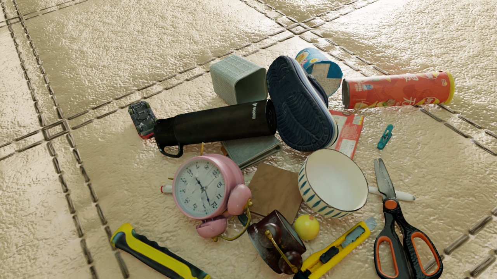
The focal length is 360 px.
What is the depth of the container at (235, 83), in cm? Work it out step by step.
Edge pixels: (211, 79), (266, 79)
Real size parallel to the image plane ≈ 12.6 cm
Apparent size = 266 − 211 = 55 px
Distance from the camera = focal length × real size / apparent size = 360 × 12.6 / 55 = 82.5 cm
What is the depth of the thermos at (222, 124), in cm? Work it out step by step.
Edge pixels: (155, 142), (275, 113)
Real size parallel to the image plane ≈ 24.1 cm
Apparent size = √((275 − 155)² + (142 − 113)²) = 123 px
Distance from the camera = focal length × real size / apparent size = 360 × 24.1 / 123 = 70.5 cm
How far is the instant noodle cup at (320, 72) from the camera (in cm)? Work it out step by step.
Edge pixels: (303, 49), (338, 88)
Real size parallel to the image plane ≈ 12.3 cm
Apparent size = √((338 − 303)² + (88 − 49)²) = 52 px
Distance from the camera = focal length × real size / apparent size = 360 × 12.3 / 52 = 85.2 cm
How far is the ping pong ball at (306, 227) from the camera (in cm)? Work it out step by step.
Edge pixels: (306, 214), (306, 240)
Real size parallel to the image plane ≈ 4.2 cm
Apparent size = 240 − 214 = 26 px
Distance from the camera = focal length × real size / apparent size = 360 × 4.2 / 26 = 58.2 cm
